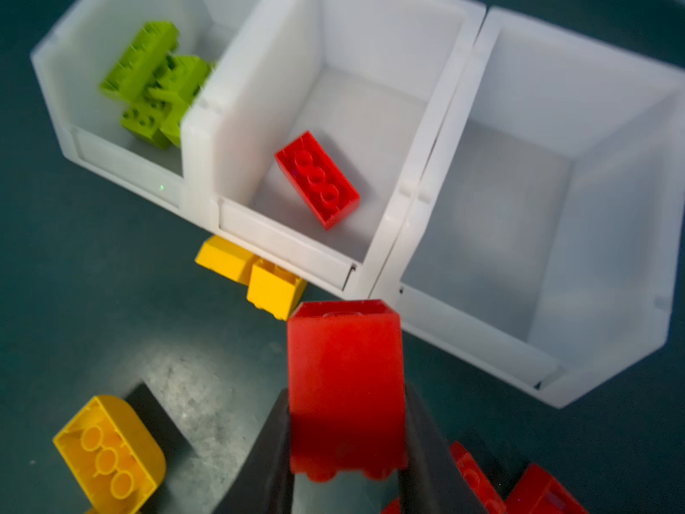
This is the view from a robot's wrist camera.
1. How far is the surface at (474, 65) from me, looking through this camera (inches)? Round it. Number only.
6
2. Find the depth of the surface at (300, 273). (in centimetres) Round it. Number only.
18
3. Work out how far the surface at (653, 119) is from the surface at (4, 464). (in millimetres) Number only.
457
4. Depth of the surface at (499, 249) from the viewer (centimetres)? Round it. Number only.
21
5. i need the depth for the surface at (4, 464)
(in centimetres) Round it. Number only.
19
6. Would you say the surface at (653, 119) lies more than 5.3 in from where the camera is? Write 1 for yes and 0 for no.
1
